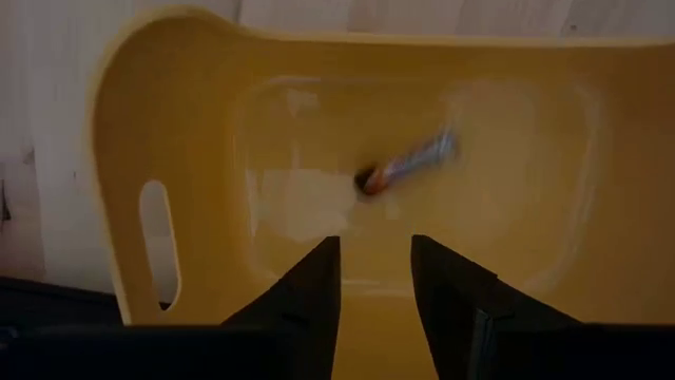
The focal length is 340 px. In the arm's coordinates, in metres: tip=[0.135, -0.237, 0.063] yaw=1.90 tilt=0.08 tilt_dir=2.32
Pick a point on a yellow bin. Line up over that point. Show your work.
Yellow bin: at (315, 116)
Where the gripper would land: (351, 190)
Error right in the image ≈ -0.016 m
Error up in the image ≈ 0.036 m
Image right, in the arm's axes = (cos(yaw), sin(yaw)) = (cos(1.90), sin(1.90)) = (-0.323, 0.946)
Image up, in the arm's axes = (-sin(yaw), cos(yaw)) = (-0.946, -0.323)
Move = error right × image right + error up × image up = -0.016 × (-0.323, 0.946) + 0.036 × (-0.946, -0.323) = (-0.029, -0.027) m
New position = tip + move = (0.135, -0.237) + (-0.029, -0.027) = (0.106, -0.264) m
Length of the move = √((-0.029)² + (-0.027)²) = 0.040 m
Lined up to begin with (within 0.02 m)? 0.040 ≥ 0.02, so no
